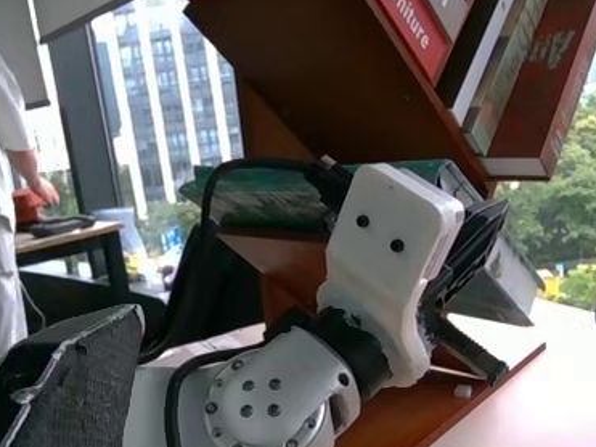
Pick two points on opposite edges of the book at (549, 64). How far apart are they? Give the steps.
Real size ≈ 4.0 cm
Endpoints: (527, 55), (583, 78)
Size in the image = √((583 - 527)² + (78 - 55)²) = 61 px
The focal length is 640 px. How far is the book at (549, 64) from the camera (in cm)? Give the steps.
Depth = focal length · real size / size in the image = 640 · 4.0 / 61 = 42.0 cm
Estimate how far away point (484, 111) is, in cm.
40.3
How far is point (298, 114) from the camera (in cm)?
47.7
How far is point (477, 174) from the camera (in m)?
0.418
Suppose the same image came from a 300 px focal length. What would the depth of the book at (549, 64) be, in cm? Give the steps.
Depth = focal length · real size / size in the image = 300 · 4.0 / 61 = 19.7 cm
